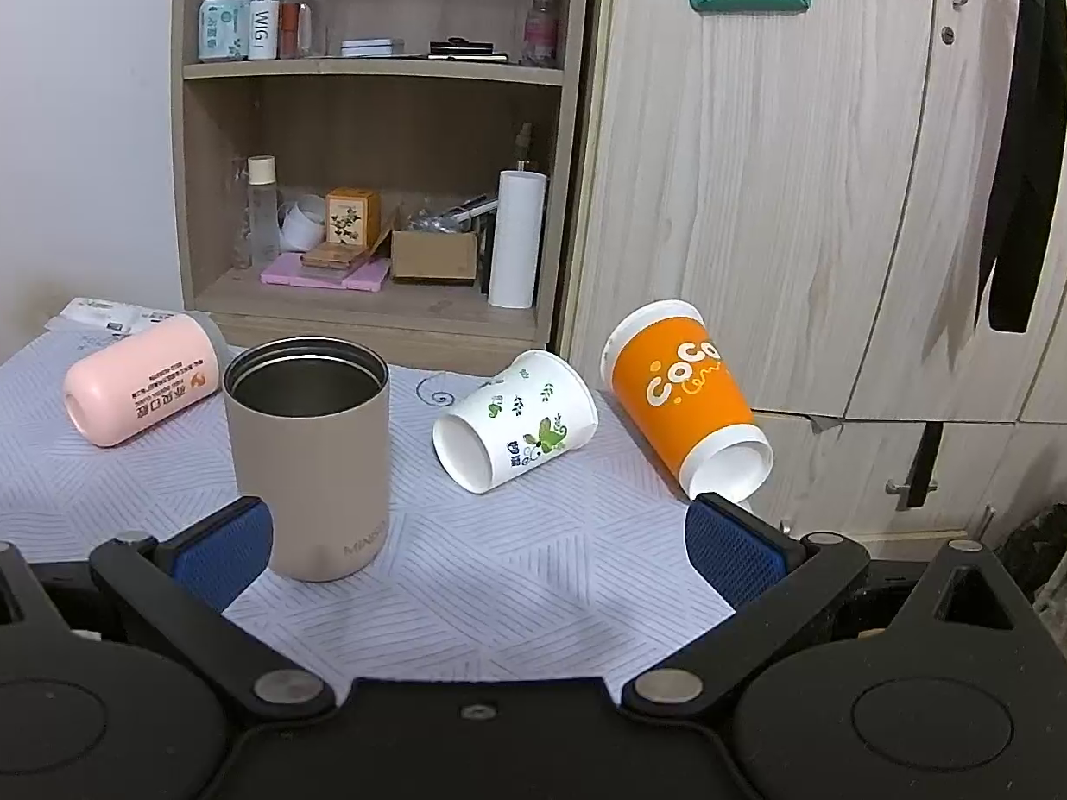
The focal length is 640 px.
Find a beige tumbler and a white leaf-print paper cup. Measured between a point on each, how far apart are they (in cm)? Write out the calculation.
Beige tumbler: pixel (312, 457), depth ~ 25.8 cm
White leaf-print paper cup: pixel (515, 420), depth ~ 36.1 cm
Gap across the image ~ 9.0 cm
Depth gap = 36.1 - 25.8 = 10.3 cm
Straight-line distance = sqrt(gap across the image**2 + depth gap**2) = sqrt(9.0**2 + 10.3**2) = 13.7 cm
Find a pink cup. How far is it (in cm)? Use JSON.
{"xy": [140, 390], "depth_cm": 36.7}
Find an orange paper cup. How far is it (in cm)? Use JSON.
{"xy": [688, 401], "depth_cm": 38.0}
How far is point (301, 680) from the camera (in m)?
0.057
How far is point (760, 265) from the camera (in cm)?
66.8
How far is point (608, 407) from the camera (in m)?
0.476
